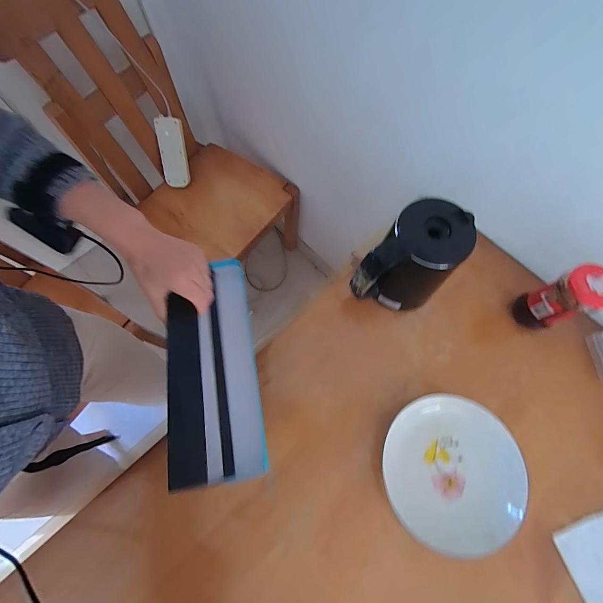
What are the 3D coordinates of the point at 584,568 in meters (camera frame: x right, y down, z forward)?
(0.394, 0.371, 0.425)

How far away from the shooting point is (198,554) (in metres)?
0.433

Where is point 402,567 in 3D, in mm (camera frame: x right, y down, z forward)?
(135, 356, 408)

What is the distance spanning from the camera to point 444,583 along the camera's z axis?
1.317 ft

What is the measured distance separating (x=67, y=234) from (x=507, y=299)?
2.301ft

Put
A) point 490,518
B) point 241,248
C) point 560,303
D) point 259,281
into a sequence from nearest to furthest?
point 490,518 < point 560,303 < point 241,248 < point 259,281

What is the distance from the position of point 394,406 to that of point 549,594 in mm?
309

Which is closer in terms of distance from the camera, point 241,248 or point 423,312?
point 423,312

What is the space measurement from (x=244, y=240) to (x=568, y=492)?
3.143ft

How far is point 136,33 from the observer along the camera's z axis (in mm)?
835

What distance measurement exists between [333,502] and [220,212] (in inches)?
36.26

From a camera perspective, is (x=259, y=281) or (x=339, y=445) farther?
(x=259, y=281)

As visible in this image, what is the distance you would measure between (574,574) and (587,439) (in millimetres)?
188

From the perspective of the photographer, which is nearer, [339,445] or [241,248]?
[339,445]

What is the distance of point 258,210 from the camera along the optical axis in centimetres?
106.4

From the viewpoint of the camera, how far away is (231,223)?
3.459ft

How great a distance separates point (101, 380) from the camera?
1.925ft

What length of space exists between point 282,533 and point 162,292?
375mm

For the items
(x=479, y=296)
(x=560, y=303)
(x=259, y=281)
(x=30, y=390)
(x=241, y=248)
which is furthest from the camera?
(x=259, y=281)

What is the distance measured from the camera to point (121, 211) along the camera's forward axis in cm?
34.7

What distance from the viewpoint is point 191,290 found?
36.1 centimetres

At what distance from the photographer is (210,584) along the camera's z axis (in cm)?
42.0

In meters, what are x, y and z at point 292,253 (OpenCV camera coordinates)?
(-0.045, -0.228, 1.460)
